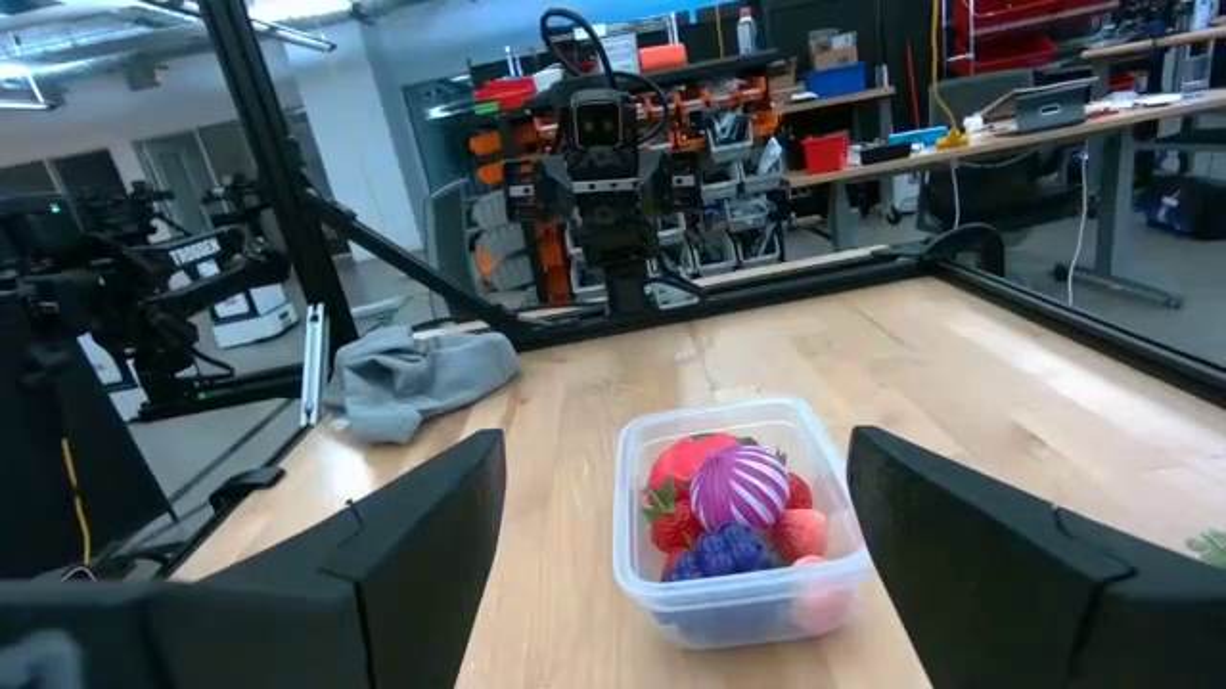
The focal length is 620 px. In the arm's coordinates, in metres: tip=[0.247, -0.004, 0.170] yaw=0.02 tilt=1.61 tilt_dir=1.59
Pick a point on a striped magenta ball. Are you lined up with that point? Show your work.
Striped magenta ball: at (738, 488)
Spot straight below the gripper: below the picture
Offset right in the picture: about 0.030 m
Offset up in the picture: about 0.185 m
Picture right, in the arm's axes = (cos(yaw), sin(yaw)) = (cos(0.02), sin(0.02)) = (1.000, 0.020)
Picture up, in the arm's axes = (-sin(yaw), cos(yaw)) = (-0.020, 1.000)
Move = offset right * picture right + offset up * picture up = 0.030 * (1.000, 0.020) + 0.185 * (-0.020, 1.000) = (0.026, 0.186) m
Target = tip + move = (0.247, -0.004) + (0.026, 0.186) = (0.273, 0.182) m
Distance to move = sqrt(0.026^2 + 0.186^2) = 0.188 m
Lined up (within 0.02 m)? 0.188 >= 0.02, so no
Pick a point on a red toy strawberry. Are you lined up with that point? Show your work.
Red toy strawberry: at (671, 515)
Spot straight below the gripper: below the picture
Offset right in the picture: about -0.008 m
Offset up in the picture: about 0.206 m
Picture right, in the arm's axes = (cos(yaw), sin(yaw)) = (cos(0.02), sin(0.02)) = (1.000, 0.020)
Picture up, in the arm's axes = (-sin(yaw), cos(yaw)) = (-0.020, 1.000)
Move = offset right * picture right + offset up * picture up = -0.008 * (1.000, 0.020) + 0.206 * (-0.020, 1.000) = (-0.012, 0.206) m
Target = tip + move = (0.247, -0.004) + (-0.012, 0.206) = (0.235, 0.202) m
Distance to move = sqrt((-0.012)^2 + 0.206^2) = 0.206 m
Lined up (within 0.02 m)? 0.206 >= 0.02, so no
